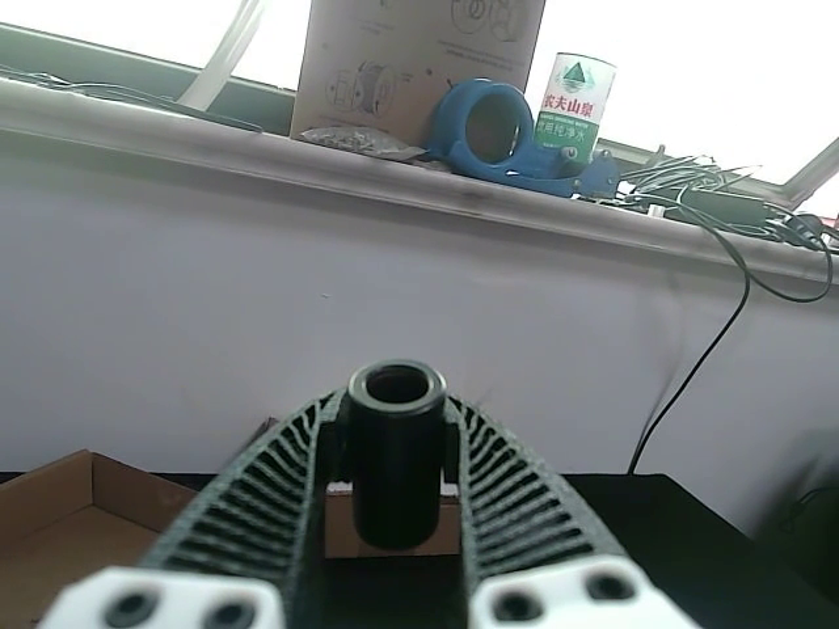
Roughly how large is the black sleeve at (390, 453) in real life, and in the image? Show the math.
Actual size ≈ 4.2 cm
Opposite edges: (388, 549), (392, 361)
Size in pixels = √((392 - 388)² + (549 - 361)²) = 188 px
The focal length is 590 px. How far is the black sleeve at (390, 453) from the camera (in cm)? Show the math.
Depth = focal length × actual size / size in pixels = 590 × 4.2 / 188 = 13.2 cm
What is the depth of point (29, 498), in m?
0.379
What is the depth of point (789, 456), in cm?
73.9
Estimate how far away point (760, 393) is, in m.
0.691
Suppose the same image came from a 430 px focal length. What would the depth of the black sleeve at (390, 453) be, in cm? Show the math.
Depth = focal length × actual size / size in pixels = 430 × 4.2 / 188 = 9.6 cm
